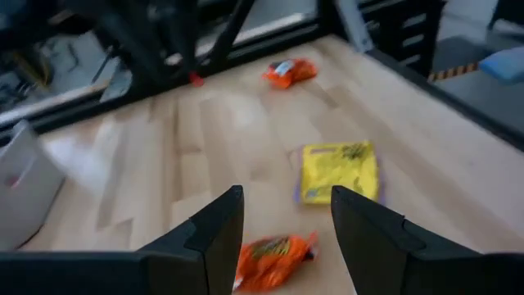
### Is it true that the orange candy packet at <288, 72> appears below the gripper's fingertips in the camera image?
no

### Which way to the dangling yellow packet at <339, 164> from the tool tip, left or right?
right

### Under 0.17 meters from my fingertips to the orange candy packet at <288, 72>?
no

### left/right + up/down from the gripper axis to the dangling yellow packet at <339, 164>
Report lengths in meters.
0.061 to the right; 0.044 down

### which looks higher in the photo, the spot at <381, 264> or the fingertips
the fingertips

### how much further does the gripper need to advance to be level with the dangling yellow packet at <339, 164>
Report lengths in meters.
0.139

